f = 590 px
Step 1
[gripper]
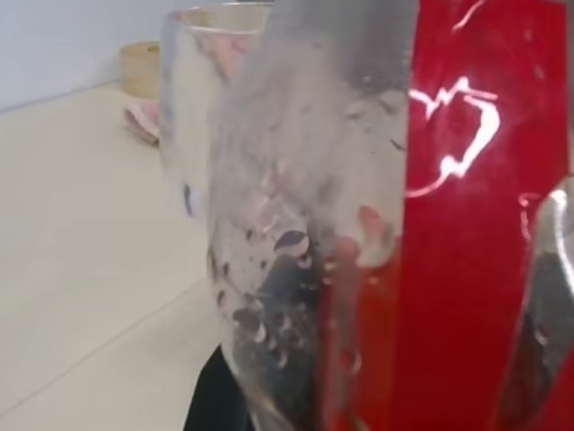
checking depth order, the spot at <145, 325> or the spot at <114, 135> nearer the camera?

the spot at <145, 325>

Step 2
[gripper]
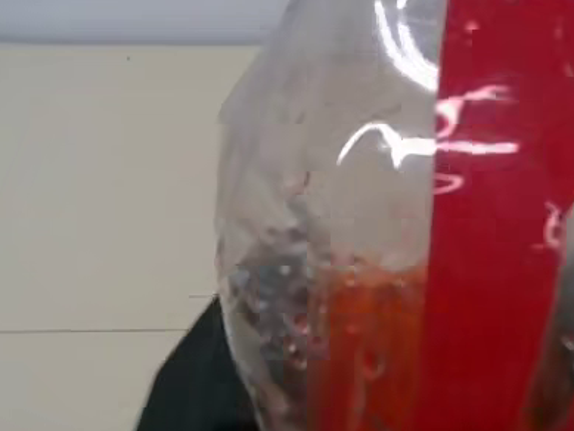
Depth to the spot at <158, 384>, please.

approximately 7.7 cm

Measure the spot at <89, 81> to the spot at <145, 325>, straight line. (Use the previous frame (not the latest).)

approximately 47.6 cm

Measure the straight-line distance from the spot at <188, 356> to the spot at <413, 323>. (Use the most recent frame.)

approximately 3.0 cm

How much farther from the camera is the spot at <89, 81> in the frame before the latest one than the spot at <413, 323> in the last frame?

64.0 cm

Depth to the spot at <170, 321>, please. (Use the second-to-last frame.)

approximately 33.2 cm

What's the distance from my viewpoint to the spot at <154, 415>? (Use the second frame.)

approximately 7.1 cm

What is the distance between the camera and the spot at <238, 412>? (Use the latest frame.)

approximately 6.2 cm

